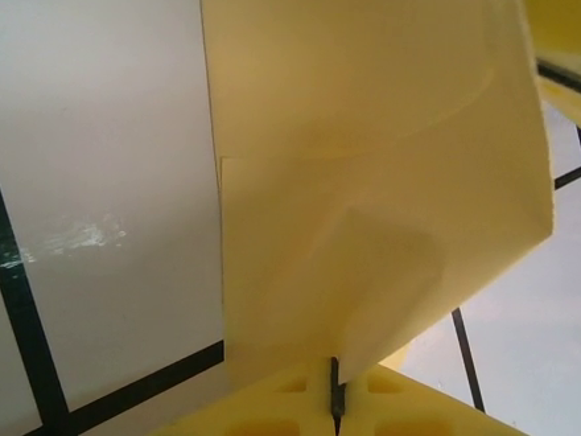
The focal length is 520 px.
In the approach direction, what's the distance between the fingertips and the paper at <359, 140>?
Close to 5.2 cm.
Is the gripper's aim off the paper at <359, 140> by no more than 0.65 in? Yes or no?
no
